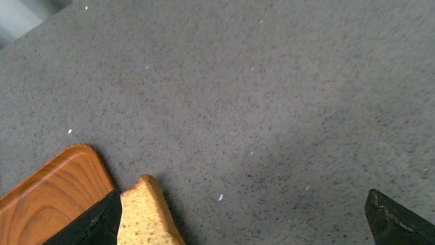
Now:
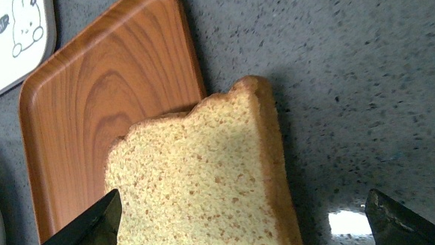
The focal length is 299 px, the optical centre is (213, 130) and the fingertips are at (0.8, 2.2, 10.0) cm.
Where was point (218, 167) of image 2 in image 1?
[136, 226]
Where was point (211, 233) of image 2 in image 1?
out of view
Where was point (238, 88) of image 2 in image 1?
[139, 181]
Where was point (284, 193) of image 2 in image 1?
[173, 227]
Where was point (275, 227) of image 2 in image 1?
[172, 242]
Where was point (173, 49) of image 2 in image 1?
[94, 180]
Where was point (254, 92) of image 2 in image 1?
[147, 181]
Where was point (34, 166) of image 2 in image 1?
out of view
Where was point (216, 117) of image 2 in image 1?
[130, 199]
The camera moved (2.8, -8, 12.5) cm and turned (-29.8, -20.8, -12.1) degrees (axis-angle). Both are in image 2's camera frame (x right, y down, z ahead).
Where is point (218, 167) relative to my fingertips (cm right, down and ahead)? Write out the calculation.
Match in image 1: (136, 226)
Lens distortion: small
Corrected for the turn = (136, 226) rotated by (29.8, 20.8, 12.1) degrees = (247, 59)
Disparity in y = 59 − 167 = -108 px
Pixels from centre = 59 − 130 = -71 px
Depth = (focal length × move down − pixels from centre × move ahead) / disparity = (299 × (-8) − (-71) × 12.5) / (-108) = (-2392 − (-887.5)) / (-108) = -1504.5 / (-108) = 13.9 cm
Right of the camera = (x − centre x) × depth / focal length = (218 − 213) × 13.9 / 299 = 0.2 cm
Down from the camera = (y − centre y) × depth / focal length = (167 − 130) × 13.9 / 299 = 1.7 cm
From the fingertips = (right, down, depth) − fingertips = (0.2, 1.7, 13.9) − (0.8, 2.2, 10.0) = (-0.6, -0.5, 3.9) cm
If I closed now, would that point be between the fingertips? no
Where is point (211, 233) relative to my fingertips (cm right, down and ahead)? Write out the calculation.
Match in image 1: out of view, so can't triangulate
Depth ≈ 14.6 cm
Right of the camera = (x − centre x) × depth / focal length = (211 − 213) × 14.6 / 299 = -0.1 cm
Down from the camera = (y − centre y) × depth / focal length = (233 − 130) × 14.6 / 299 = 5.0 cm
From the fingertips = (right, down, depth) − fingertips = (-0.1, 5.0, 14.6) − (0.8, 2.2, 10.0) = (-0.9, 2.8, 4.6) cm
If I closed now, would that point be between the fingertips? no
